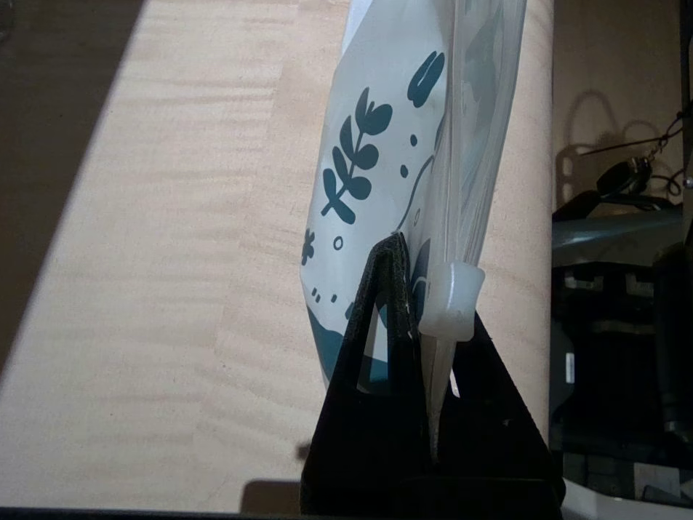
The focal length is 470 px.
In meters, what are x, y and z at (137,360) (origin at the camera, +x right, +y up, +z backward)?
(-0.077, -0.037, -0.179)

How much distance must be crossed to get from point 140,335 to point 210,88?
11.4 centimetres

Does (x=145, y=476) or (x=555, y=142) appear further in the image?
(x=555, y=142)

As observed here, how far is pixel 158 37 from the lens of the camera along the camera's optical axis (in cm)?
23.2

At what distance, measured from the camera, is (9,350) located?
184 mm

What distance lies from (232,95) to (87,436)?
0.493 feet

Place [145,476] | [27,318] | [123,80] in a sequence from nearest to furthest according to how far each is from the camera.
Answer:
[145,476] < [27,318] < [123,80]

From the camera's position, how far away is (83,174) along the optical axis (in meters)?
0.208

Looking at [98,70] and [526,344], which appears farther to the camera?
[98,70]

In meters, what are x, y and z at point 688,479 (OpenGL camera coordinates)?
(0.466, -0.300, -0.618)

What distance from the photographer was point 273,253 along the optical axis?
0.189 m

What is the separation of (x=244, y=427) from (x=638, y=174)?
1.566 feet

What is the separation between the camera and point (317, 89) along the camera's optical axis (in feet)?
0.705

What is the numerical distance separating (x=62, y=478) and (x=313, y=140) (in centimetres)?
15.8

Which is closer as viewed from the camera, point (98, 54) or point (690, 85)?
point (98, 54)

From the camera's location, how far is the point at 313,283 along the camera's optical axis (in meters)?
0.178

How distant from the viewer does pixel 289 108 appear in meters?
0.212

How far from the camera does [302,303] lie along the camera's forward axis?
18.2 cm

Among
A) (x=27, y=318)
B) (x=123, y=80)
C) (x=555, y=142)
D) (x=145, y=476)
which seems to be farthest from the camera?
(x=555, y=142)

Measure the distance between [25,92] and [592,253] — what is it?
2.385ft

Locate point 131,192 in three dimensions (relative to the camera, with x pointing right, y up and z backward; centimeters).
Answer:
(-9.1, 2.8, -20.4)

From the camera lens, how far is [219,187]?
201 mm

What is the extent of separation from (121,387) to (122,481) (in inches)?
1.26
